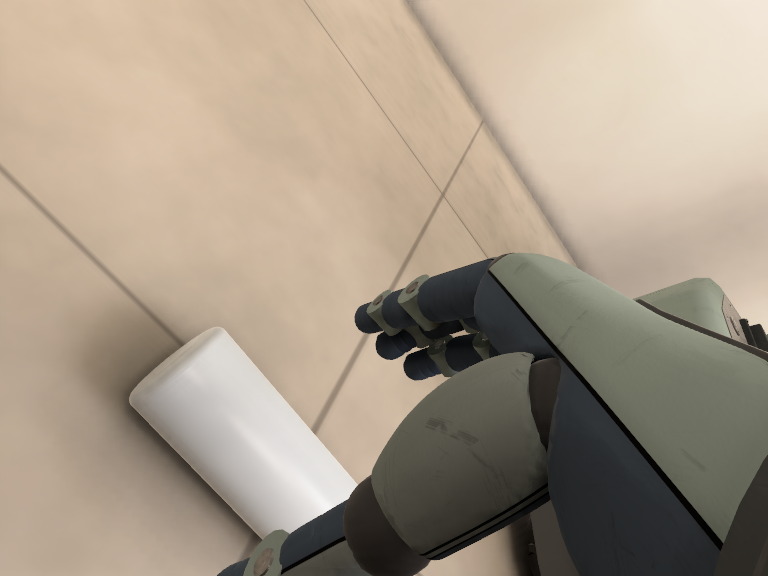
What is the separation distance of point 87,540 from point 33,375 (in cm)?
8.6

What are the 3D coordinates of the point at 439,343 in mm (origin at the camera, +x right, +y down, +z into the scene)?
(21, 21, 185)

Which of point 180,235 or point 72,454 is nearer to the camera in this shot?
point 72,454

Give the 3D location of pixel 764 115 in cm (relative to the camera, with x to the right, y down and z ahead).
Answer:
(63.2, -28.7, 80.1)

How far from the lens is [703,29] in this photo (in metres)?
0.764

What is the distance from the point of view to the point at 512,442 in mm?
74

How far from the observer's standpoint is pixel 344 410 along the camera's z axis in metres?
0.394

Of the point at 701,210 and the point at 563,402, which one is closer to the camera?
the point at 563,402

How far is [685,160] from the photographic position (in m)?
0.877

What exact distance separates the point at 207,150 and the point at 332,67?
267mm

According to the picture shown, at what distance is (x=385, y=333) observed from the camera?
0.188 m

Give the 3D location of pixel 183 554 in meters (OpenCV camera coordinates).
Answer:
(-0.111, 0.147, 0.266)

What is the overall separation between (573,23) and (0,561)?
96.1cm

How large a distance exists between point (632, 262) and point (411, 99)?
0.609 meters

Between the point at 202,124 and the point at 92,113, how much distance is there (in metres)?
0.086

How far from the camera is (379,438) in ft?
1.353

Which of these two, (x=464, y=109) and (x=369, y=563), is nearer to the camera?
(x=369, y=563)

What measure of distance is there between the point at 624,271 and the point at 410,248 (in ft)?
2.218

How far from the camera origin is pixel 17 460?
0.228 meters

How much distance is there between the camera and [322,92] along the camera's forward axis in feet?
1.805

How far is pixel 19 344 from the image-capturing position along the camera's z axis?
0.246 metres

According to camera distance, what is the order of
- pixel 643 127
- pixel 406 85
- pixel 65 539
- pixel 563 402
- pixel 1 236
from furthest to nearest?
pixel 643 127, pixel 406 85, pixel 1 236, pixel 65 539, pixel 563 402

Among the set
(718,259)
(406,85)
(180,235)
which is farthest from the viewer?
(718,259)
